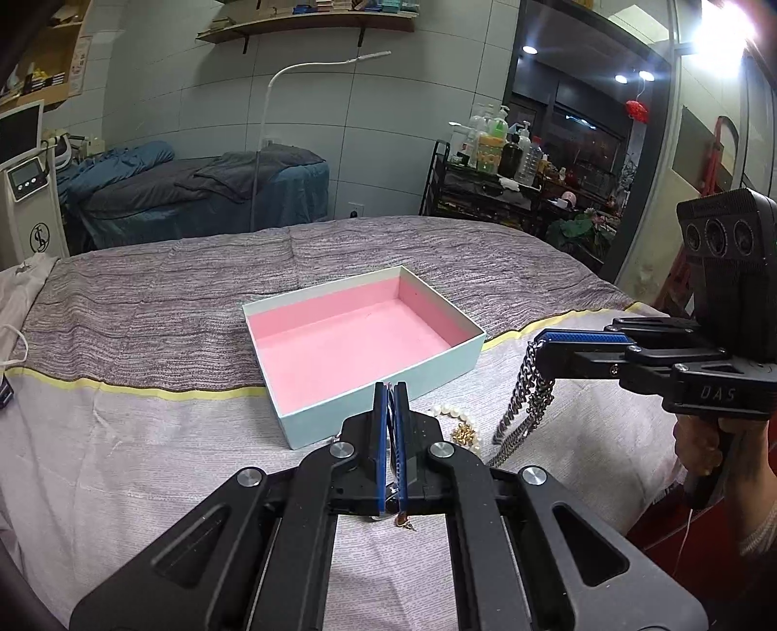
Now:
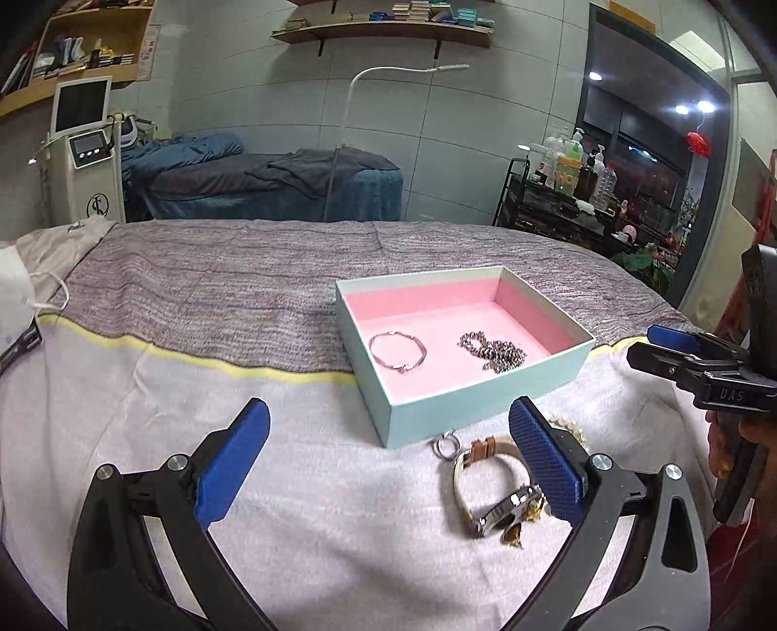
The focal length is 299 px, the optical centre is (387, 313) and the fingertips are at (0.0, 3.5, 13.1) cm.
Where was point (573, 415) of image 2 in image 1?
[468, 405]
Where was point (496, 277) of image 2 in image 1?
[395, 277]
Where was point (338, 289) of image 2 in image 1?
[245, 312]
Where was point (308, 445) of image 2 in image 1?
[230, 454]
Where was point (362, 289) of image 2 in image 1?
[265, 309]
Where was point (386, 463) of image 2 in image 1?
[291, 462]
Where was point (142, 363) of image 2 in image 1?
[98, 401]
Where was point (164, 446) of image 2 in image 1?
[126, 469]
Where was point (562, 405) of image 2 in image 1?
[457, 396]
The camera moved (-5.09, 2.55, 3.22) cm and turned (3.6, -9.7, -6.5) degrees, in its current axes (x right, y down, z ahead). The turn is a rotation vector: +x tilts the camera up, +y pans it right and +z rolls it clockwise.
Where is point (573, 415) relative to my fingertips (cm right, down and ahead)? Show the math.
Same point in image 1: (468, 405)
Lens distortion: too large to triangulate
Depth ~ 20.7 cm
Right of the camera ~ 15.7 cm
Down from the camera ~ 8.6 cm
From the fingertips = (right, down, depth) - fingertips = (15.7, 8.6, 20.7) - (0.0, 3.5, 13.1) = (15.7, 5.1, 7.6) cm
Is that point where the fingertips would close? no
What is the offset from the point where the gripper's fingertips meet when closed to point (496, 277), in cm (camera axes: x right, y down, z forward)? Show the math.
Same point in image 1: (395, 277)
Lens distortion: too large to triangulate
Depth ~ 33.2 cm
Right of the camera ~ 12.7 cm
Down from the camera ~ -4.2 cm
From the fingertips = (right, down, depth) - fingertips = (12.7, -4.2, 33.2) - (0.0, 3.5, 13.1) = (12.7, -7.7, 20.1) cm
Is that point where the fingertips would close? no
